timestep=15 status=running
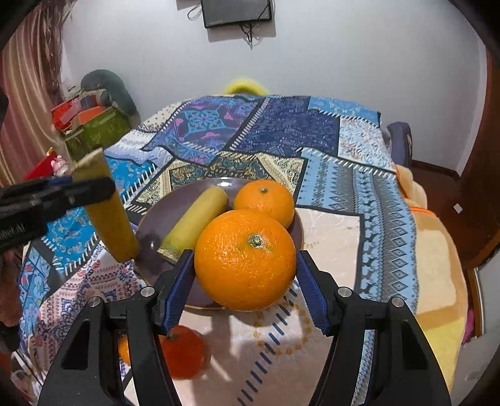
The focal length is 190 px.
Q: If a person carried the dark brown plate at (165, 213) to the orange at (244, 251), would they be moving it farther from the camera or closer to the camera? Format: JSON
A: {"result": "closer"}
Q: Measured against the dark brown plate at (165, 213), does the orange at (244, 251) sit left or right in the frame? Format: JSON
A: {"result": "right"}
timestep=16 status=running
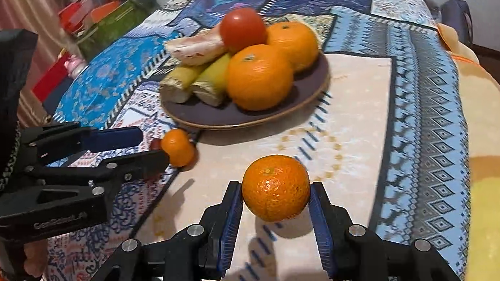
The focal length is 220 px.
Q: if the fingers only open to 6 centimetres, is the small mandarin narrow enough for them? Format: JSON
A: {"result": true}
